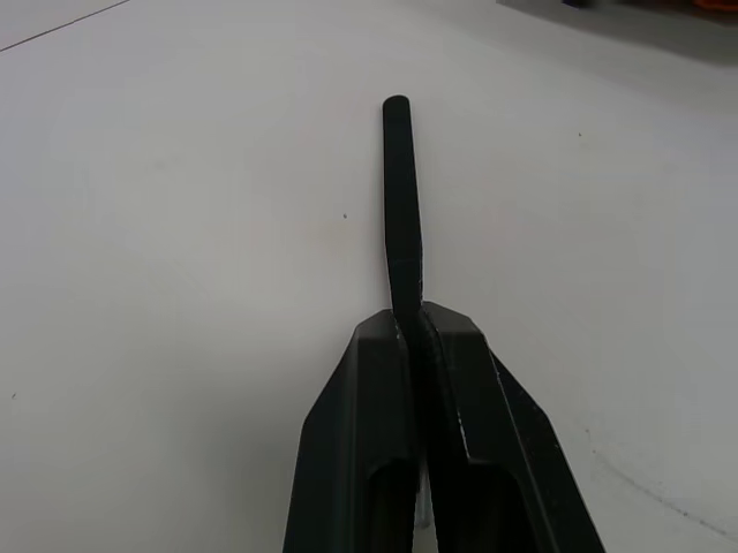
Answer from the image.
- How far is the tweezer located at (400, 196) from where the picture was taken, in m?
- 0.121 m.
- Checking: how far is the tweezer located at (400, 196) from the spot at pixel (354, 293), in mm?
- 30 mm.
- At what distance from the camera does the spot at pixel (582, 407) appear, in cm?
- 9.5 cm.
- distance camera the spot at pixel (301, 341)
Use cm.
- 10.3 cm.
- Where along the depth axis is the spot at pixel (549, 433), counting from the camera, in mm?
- 62 mm.
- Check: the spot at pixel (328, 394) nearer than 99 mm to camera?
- Yes.
